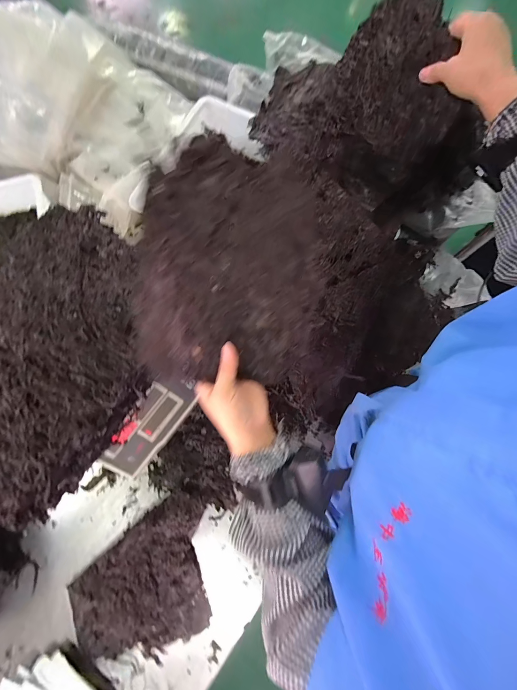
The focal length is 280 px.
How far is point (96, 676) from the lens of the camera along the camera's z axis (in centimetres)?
58.8

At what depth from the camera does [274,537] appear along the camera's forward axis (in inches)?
11.67

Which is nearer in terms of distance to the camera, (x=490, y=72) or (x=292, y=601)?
(x=292, y=601)

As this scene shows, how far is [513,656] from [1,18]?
139.2 centimetres

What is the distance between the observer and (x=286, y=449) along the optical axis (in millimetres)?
310

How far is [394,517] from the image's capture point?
229 millimetres

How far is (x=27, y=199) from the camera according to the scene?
812 millimetres

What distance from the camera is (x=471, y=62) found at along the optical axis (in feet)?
1.080

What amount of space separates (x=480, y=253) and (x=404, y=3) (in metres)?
0.628

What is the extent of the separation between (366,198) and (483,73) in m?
0.239

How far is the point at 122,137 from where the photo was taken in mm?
856

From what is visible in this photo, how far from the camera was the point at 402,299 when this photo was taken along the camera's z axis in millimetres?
575

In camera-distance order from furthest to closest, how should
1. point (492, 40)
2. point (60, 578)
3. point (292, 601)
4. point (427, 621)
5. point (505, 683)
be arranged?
point (60, 578) > point (492, 40) > point (292, 601) > point (427, 621) > point (505, 683)

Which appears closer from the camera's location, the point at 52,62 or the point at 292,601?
the point at 292,601

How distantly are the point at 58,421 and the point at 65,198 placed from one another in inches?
32.93

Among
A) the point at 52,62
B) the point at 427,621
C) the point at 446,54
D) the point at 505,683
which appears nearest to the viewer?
the point at 505,683

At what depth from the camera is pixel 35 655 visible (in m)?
0.593

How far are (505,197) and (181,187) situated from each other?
0.408 m

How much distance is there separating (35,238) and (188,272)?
13.43 inches

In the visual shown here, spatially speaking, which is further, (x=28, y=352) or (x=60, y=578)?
(x=60, y=578)

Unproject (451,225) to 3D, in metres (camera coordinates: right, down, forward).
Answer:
(0.473, -0.292, 0.674)

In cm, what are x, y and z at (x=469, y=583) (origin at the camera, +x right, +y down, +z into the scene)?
(12.5, 14.1, 16.3)

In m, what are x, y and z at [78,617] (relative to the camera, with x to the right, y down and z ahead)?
(-0.397, 0.601, 0.606)
